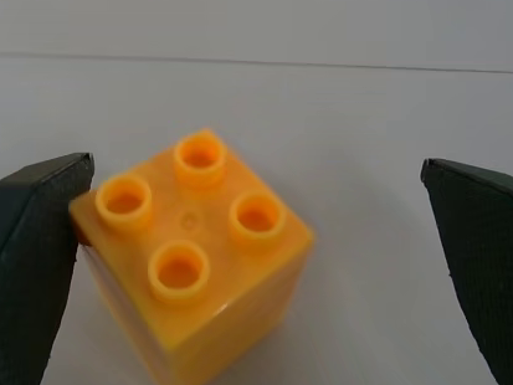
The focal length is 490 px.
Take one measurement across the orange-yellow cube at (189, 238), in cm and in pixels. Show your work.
True size: about 4.7 cm
Edge pixels: (141, 163), (255, 340)
Size in the image = sqrt((255 - 141)^2 + (340 - 163)^2) = 211 px
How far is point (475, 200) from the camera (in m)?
0.083
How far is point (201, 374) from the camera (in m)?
0.100
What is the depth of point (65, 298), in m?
0.085
